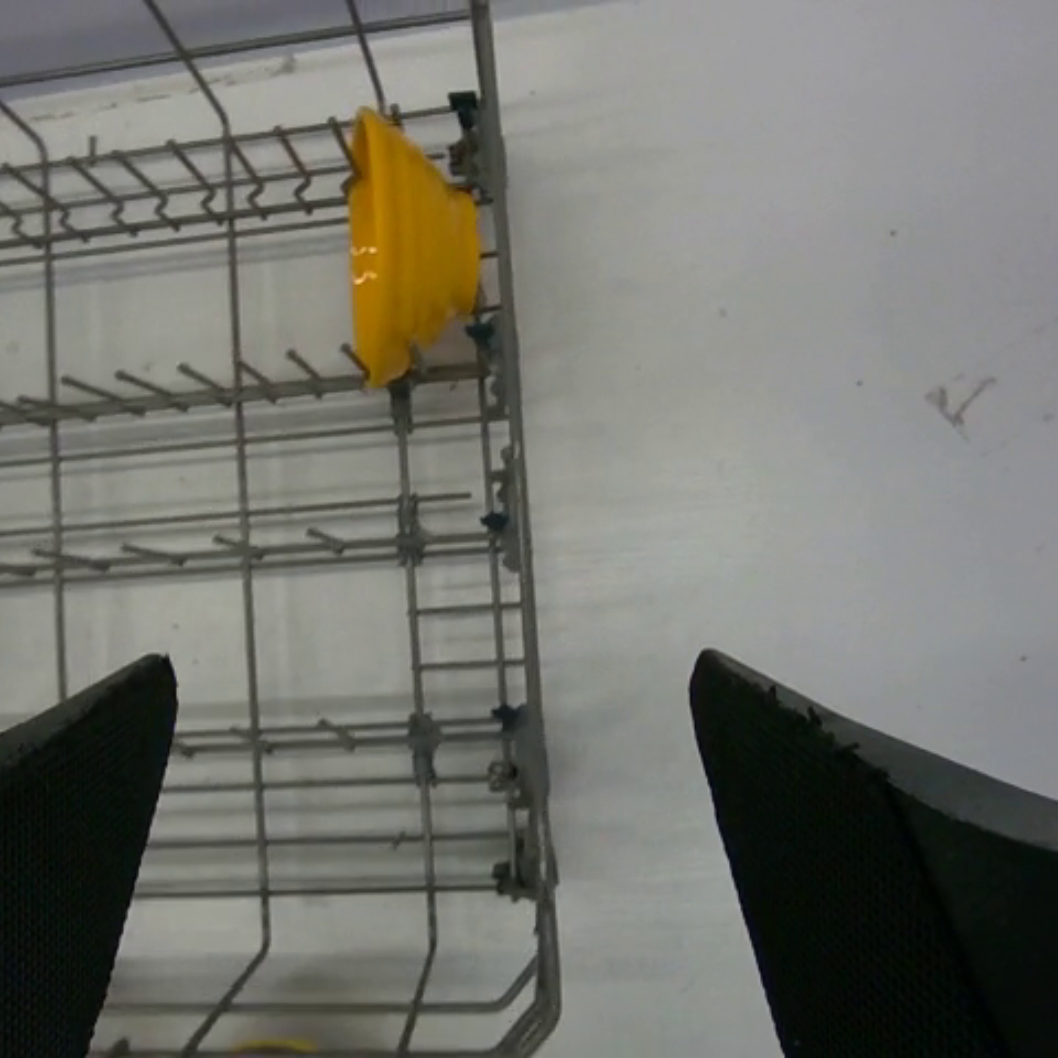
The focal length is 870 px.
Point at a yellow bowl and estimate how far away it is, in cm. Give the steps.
Position in the image: (406, 243)
Endpoints: (350, 249), (480, 242)
Size in pixels = √((480 - 350)² + (249 - 242)²) = 130 px
Real size ≈ 5.6 cm
Distance = focal length × real size / size in pixels = 870 × 5.6 / 130 = 37.5 cm
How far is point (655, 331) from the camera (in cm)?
47.2
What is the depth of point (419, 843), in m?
0.465
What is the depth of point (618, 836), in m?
0.456
